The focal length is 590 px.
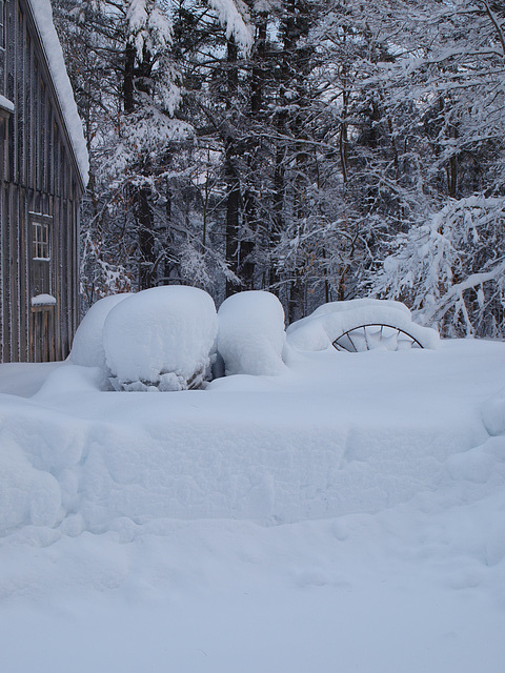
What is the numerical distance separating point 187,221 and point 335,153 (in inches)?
206

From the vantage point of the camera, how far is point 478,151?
15930 mm

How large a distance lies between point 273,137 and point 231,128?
45.5 inches

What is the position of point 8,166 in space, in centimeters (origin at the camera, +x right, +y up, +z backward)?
(-332, 231, -809)

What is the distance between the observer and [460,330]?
39.4 ft

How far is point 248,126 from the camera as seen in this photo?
52.7 ft

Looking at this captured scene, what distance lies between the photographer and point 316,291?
80.4ft

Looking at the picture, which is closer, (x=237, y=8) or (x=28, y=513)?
(x=28, y=513)

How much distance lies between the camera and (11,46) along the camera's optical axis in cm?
815

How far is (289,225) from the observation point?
1638 cm

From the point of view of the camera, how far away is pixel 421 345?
8.12m

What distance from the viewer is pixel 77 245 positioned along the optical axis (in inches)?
402

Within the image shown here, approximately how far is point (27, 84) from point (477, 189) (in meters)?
13.3

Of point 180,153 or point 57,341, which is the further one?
point 180,153

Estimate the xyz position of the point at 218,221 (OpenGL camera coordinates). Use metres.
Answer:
(-1.32, 4.46, -23.00)

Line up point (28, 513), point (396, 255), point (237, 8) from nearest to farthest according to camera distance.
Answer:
point (28, 513), point (396, 255), point (237, 8)

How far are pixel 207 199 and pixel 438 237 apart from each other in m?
9.97

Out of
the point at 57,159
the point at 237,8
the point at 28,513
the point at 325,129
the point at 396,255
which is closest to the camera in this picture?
the point at 28,513

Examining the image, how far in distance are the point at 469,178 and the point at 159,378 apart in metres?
16.1

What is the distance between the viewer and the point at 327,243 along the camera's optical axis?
15.9 m

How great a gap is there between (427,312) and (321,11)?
9610 millimetres

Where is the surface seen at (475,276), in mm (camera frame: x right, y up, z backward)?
(4213, 1145, -11258)
